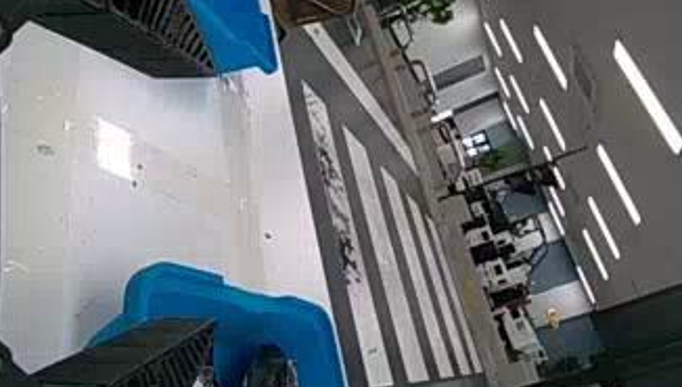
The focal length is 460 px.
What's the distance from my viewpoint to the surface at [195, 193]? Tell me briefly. 47 centimeters from the camera.
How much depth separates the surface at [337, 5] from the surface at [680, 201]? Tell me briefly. Approximately 211 centimeters.
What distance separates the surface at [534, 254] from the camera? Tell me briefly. It's 996 centimeters away.
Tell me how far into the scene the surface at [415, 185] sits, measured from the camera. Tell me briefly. It's 663 centimeters away.
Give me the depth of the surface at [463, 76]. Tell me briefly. Around 818 centimeters.
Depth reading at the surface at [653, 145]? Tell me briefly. Somewhere near 445 centimeters.
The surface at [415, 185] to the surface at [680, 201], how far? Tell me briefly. Somewhere around 331 centimeters.
